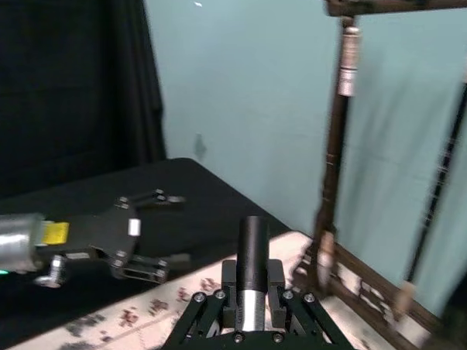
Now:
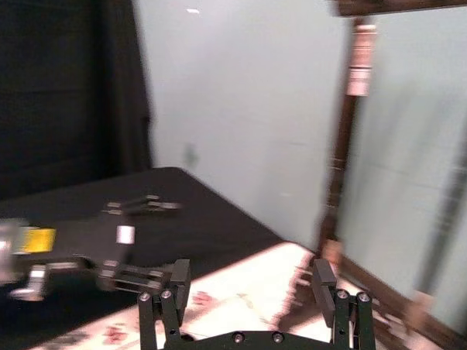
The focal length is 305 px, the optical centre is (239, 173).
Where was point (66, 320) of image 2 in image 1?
[84, 304]
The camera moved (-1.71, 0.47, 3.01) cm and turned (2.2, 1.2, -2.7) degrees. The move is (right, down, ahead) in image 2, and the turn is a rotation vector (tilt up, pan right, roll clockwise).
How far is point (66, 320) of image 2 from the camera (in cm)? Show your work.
Same point in image 1: (84, 304)
Lens distortion: small
With the camera's turn undone = (84, 304) rotated by (-2.2, -1.2, 2.7) degrees = (67, 312)
Parallax in y = 312 - 320 = -8 px, too small to triangulate
Depth ≈ 36.6 cm
